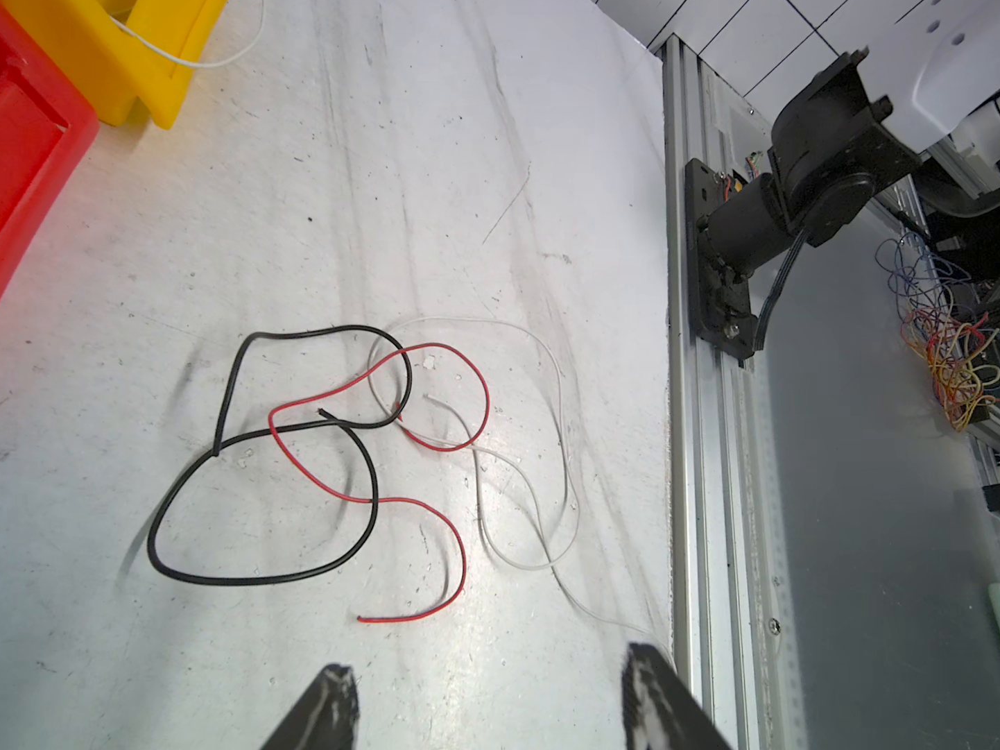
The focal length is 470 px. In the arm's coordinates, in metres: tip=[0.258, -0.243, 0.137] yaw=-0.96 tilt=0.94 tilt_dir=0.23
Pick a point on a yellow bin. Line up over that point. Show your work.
Yellow bin: at (113, 69)
Where the gripper would land: (335, 646)
Error right in the image ≈ -0.113 m
Error up in the image ≈ 0.191 m
Image right, in the arm's axes = (cos(yaw), sin(yaw)) = (cos(-0.96), sin(-0.96)) = (0.574, -0.819)
Image up, in the arm's axes = (-sin(yaw), cos(yaw)) = (0.819, 0.574)
Move = error right × image right + error up × image up = -0.113 × (0.574, -0.819) + 0.191 × (0.819, 0.574) = (0.092, 0.202) m
New position = tip + move = (0.258, -0.243) + (0.092, 0.202) = (0.350, -0.041) m
Length of the move = √(0.092² + 0.202²) = 0.222 m
Already lined up (within 0.02 m)? 0.222 ≥ 0.02, so no
